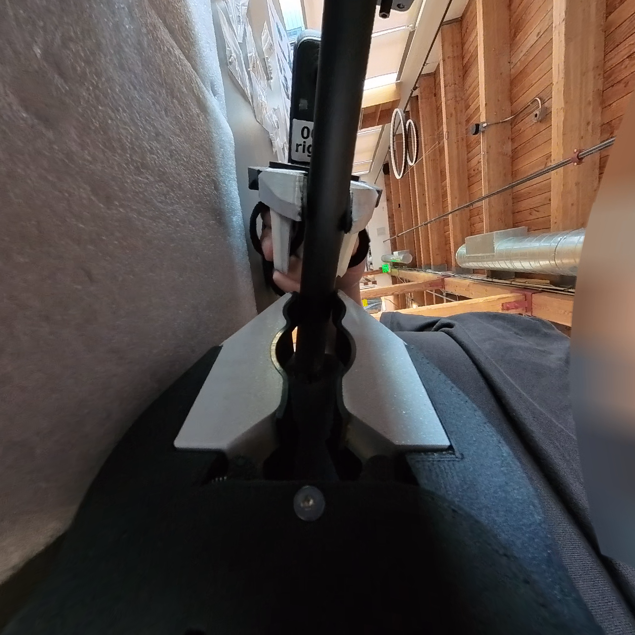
1. In the actual world, the white printed label at (x=301, y=144) is how far from the point at (x=453, y=81), in cm? Just the number.
592.7
2. Give me the depth of the point at (x=206, y=190). I need it in cm. Just the number.
13.8
3. Let me know the depth of the point at (x=99, y=295). I need it in cm. Just the number.
6.9
4. Does the point at (x=154, y=37) or the white printed label at (x=301, y=144) sit farther from the camera?
white printed label at (x=301, y=144)
